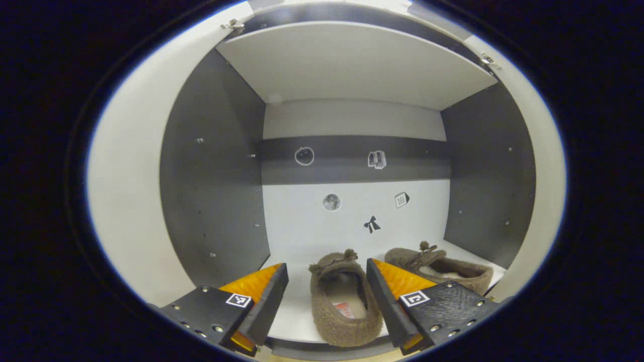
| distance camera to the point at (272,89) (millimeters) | 277 |
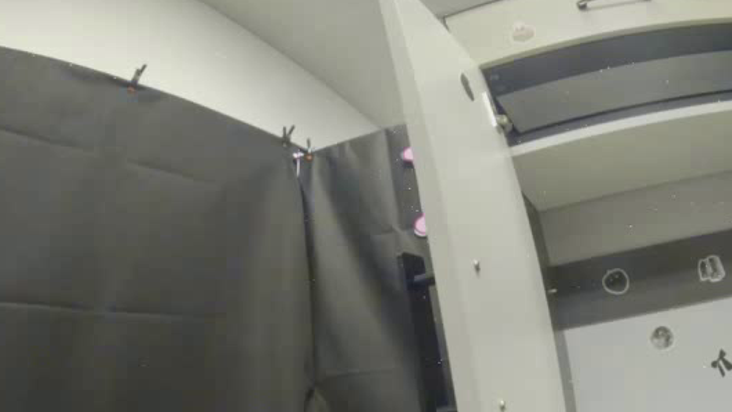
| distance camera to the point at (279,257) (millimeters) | 1251 |
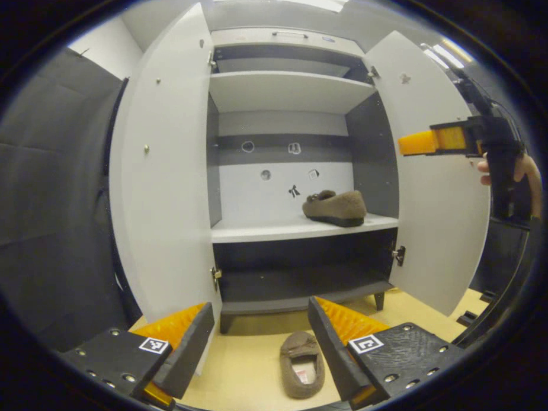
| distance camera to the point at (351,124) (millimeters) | 627 |
